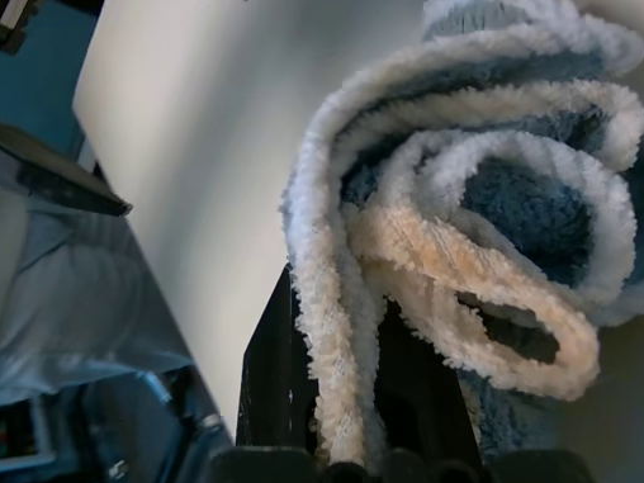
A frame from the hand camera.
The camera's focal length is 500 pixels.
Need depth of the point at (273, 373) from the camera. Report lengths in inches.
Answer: approx. 3.2 inches
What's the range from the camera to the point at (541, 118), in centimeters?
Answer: approx. 9.7 centimeters
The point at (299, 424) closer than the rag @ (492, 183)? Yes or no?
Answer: yes
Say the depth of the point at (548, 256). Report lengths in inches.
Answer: approx. 4.2 inches
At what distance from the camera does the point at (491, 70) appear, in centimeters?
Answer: approx. 9.8 centimeters
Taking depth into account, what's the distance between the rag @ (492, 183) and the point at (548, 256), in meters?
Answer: approx. 0.022 meters
